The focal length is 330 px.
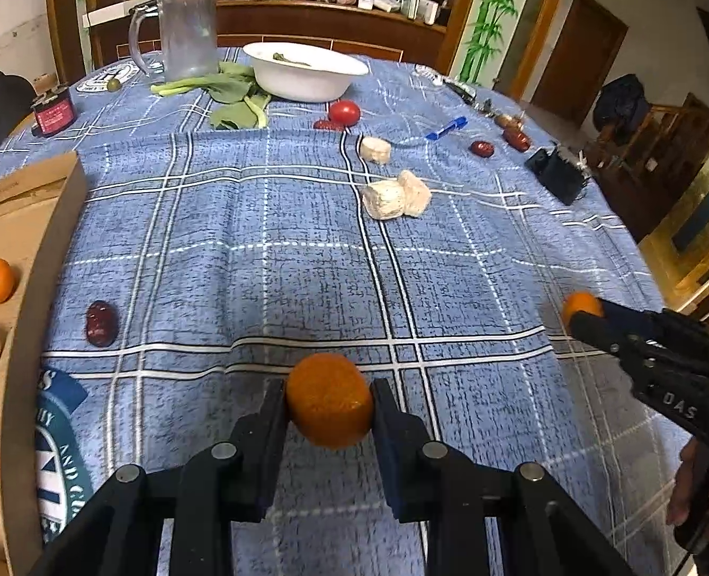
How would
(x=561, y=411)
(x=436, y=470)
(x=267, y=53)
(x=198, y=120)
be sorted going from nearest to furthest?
(x=436, y=470) → (x=561, y=411) → (x=198, y=120) → (x=267, y=53)

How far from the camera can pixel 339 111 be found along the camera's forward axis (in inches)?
11.90

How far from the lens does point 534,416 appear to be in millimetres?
167

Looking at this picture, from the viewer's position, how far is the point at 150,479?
0.196ft

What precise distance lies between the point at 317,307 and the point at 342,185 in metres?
0.120

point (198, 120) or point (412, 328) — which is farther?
point (198, 120)

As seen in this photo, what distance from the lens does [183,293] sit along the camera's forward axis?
0.169 m

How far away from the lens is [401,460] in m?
0.072

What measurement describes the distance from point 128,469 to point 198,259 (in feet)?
0.483

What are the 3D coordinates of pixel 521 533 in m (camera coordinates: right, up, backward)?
(0.037, -0.051, -0.047)

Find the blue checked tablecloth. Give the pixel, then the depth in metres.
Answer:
[246,263], 0.192 metres

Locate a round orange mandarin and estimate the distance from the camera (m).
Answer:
(329, 400), 0.097 m

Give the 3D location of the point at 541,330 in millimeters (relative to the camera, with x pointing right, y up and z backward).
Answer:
(135, -29, -205)

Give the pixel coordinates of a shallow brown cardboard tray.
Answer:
(21, 242)

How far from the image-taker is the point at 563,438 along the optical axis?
161 mm

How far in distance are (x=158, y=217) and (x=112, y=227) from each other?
0.038 m

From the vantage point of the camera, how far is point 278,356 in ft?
0.529

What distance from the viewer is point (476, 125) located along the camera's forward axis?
400 millimetres

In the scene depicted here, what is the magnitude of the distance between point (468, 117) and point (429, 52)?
1.825 feet

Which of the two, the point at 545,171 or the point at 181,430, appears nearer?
the point at 181,430
